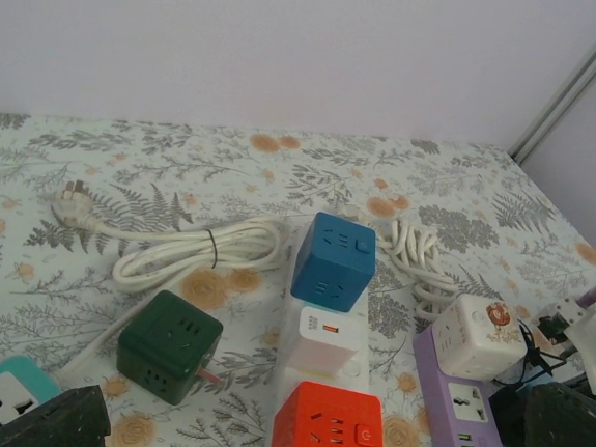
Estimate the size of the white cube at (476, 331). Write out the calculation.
Physical size: about 8.4 cm
Opposite edges: (467, 294), (488, 381)
Size in the image = sqrt((488 - 467)^2 + (381 - 294)^2) = 89 px
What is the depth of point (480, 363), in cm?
39.1
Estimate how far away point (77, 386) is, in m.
0.334
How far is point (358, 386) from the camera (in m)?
0.377
